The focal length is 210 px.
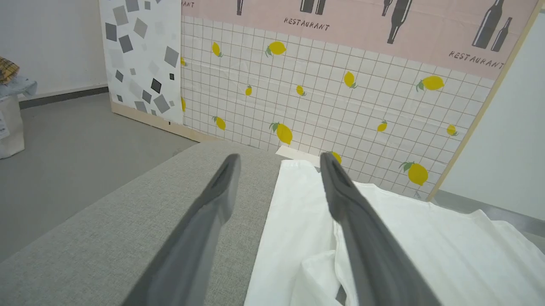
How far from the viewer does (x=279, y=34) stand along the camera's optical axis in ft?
2.748

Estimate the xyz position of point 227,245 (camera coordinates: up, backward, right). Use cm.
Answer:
(-12.0, -24.6, -5.2)

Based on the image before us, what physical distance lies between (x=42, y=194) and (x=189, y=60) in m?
0.797

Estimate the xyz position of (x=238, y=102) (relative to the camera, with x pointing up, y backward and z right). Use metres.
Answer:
(0.207, -1.011, -0.157)

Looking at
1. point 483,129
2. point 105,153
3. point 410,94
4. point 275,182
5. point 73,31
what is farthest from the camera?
point 73,31

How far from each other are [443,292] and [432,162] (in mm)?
755

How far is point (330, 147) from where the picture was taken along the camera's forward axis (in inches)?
37.21

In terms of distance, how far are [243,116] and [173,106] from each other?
42.0 cm

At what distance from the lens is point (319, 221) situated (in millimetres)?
304

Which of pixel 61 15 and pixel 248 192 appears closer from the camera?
pixel 248 192

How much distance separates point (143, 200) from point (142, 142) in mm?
983

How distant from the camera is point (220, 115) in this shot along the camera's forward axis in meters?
1.075

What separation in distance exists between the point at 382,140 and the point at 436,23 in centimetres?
43.8

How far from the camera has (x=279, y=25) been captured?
824 millimetres

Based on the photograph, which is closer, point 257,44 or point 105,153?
point 257,44

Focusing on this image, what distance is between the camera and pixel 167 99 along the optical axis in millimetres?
1143

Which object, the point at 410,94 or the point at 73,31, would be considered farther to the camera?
the point at 73,31

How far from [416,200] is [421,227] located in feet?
0.292

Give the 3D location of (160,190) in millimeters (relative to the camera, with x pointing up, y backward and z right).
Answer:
(-70, -318, -169)

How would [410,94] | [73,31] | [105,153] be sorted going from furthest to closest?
[73,31]
[105,153]
[410,94]

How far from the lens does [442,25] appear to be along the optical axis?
66.7 cm

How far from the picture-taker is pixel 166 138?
1.200m

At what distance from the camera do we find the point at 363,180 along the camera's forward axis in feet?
3.117
